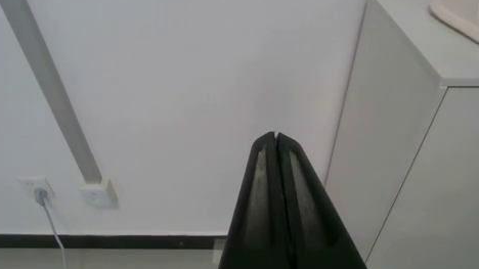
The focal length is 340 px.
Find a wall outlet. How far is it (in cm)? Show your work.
Position in the image: (98, 193)
Edge pixels: (84, 199), (113, 192)
Size in pixels = √((113 − 84)² + (199 − 192)²) = 30 px
True size ≈ 7.3 cm
Depth = focal length × true size ÷ size in pixels = 340 × 7.3 ÷ 30 = 82.7 cm
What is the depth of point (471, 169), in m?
0.377
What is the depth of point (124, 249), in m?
0.955
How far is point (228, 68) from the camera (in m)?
0.584
